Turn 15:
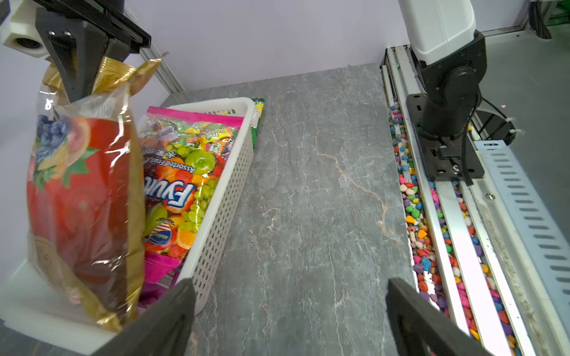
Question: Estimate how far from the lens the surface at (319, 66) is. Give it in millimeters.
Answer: 594 millimeters

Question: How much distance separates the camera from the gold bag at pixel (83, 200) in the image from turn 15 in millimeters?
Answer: 171 millimeters

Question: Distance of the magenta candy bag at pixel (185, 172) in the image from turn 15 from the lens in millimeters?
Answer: 296 millimeters

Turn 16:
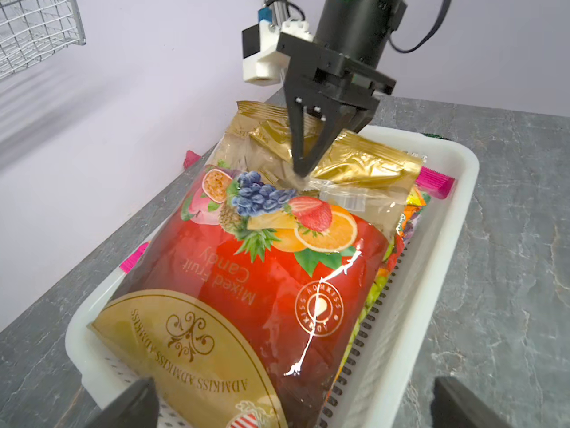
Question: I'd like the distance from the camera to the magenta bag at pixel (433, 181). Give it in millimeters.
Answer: 305 millimeters

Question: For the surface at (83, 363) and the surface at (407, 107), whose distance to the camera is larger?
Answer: the surface at (407, 107)

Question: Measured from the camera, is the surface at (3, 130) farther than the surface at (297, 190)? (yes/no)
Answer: yes

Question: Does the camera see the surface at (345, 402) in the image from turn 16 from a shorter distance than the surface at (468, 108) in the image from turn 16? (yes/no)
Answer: yes

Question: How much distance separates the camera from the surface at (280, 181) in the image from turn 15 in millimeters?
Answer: 374 millimeters

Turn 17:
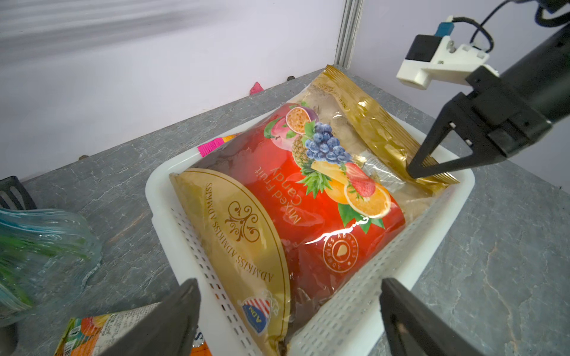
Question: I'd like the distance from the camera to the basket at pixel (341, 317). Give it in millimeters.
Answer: 183 millimeters

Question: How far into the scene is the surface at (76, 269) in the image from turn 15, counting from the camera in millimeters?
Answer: 172 millimeters

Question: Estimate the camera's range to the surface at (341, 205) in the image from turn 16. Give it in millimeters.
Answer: 232 millimeters

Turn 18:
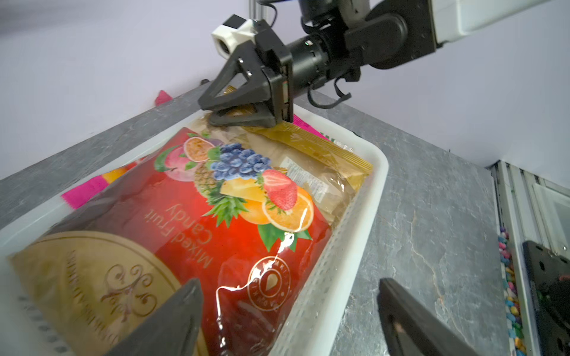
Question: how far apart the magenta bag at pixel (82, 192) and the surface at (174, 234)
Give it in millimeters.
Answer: 121 millimeters

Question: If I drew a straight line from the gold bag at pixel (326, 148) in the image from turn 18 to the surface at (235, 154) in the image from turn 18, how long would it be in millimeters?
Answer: 108 millimeters

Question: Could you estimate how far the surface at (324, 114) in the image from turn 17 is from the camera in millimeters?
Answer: 255 millimeters

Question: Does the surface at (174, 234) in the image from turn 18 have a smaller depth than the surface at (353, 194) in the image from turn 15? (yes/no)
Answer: yes

